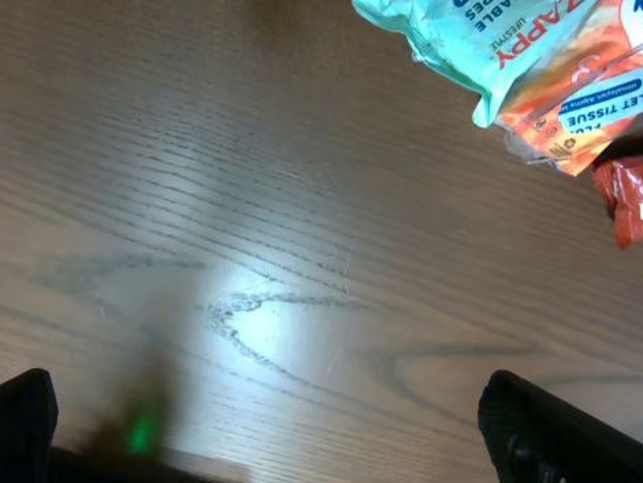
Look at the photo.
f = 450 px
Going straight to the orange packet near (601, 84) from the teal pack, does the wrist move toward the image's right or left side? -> Right
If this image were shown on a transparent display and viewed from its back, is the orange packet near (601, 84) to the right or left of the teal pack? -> Left
